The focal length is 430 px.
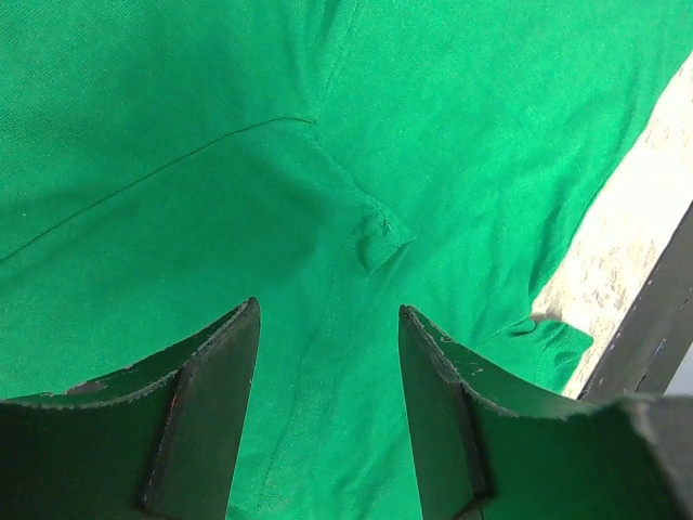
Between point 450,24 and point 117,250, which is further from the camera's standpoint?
point 450,24

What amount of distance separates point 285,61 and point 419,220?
0.341ft

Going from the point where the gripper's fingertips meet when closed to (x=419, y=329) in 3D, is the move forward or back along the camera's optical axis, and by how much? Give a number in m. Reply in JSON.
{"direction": "back", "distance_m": 0.034}

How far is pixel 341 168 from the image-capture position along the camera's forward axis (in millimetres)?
201

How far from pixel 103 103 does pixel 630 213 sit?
1.146 feet

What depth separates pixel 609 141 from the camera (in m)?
0.28

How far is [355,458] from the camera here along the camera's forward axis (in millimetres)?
248

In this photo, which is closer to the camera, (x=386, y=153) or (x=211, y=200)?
(x=211, y=200)

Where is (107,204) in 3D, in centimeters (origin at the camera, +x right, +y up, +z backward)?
(-9.0, 2.2, -15.9)

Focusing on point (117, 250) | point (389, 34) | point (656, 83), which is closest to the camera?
point (117, 250)

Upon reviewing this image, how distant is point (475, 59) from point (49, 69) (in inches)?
7.55

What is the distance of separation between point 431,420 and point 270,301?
120 mm

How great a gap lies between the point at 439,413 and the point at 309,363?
0.450ft

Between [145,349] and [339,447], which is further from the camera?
[339,447]

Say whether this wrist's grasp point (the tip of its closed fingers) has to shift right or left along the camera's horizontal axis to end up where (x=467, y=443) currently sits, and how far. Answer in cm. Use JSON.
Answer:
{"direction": "right", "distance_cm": 2.5}

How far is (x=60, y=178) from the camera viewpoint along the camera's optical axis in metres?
0.15

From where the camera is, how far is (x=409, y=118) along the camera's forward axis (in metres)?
0.21

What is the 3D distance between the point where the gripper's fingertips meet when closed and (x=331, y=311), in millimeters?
67

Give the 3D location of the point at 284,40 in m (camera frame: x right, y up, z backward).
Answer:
(-0.025, 0.092, -0.175)

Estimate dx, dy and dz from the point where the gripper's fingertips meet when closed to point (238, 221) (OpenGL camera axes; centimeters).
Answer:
(-4.0, 3.6, -3.4)

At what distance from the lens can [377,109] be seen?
0.20 metres

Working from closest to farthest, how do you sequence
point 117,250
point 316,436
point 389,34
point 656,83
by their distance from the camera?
1. point 117,250
2. point 389,34
3. point 316,436
4. point 656,83

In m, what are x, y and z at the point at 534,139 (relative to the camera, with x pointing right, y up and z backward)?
(0.114, 0.074, -0.253)

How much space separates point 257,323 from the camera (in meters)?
0.15

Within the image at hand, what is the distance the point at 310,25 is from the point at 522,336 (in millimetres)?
220

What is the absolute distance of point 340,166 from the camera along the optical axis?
20.1cm

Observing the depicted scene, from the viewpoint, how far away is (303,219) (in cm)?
19.7
